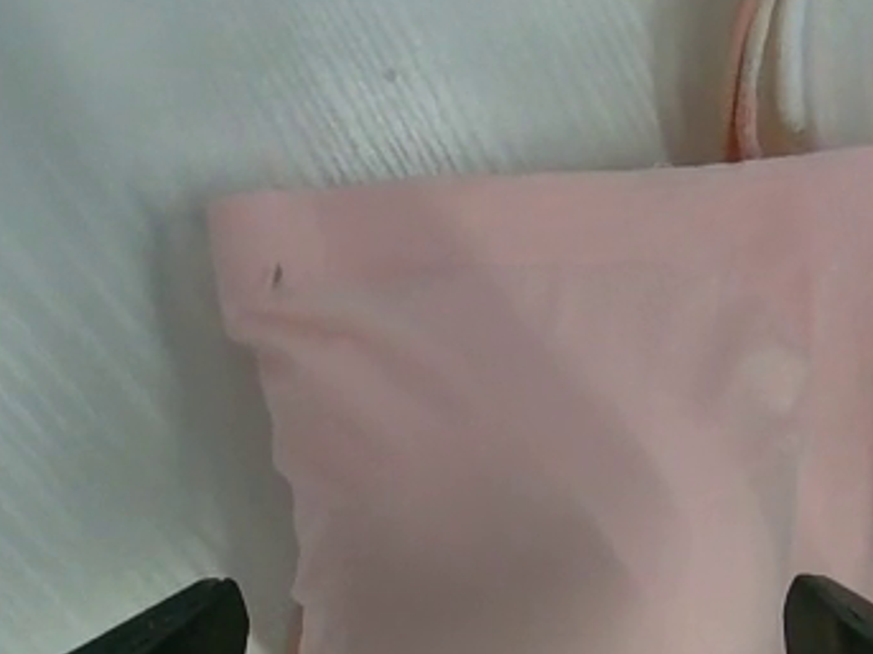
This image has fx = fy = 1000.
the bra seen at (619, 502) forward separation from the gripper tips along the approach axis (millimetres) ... 34
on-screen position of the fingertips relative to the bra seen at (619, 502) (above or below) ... below
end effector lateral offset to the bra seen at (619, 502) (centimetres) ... right by 2
